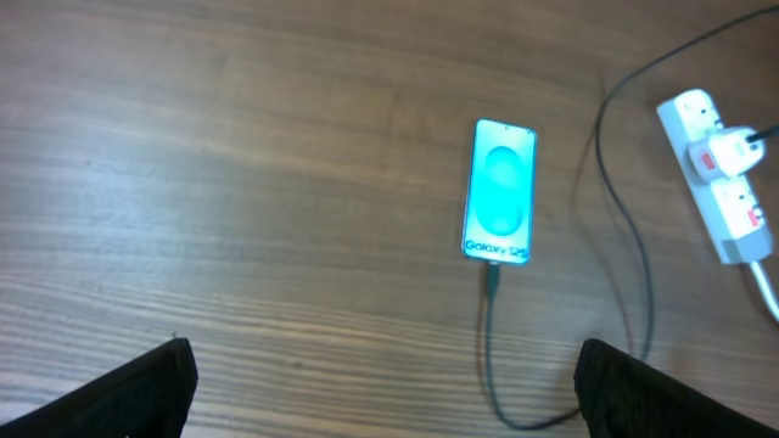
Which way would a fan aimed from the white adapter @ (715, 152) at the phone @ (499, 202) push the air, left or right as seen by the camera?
left
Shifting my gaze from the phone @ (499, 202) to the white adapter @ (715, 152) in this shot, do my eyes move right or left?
right
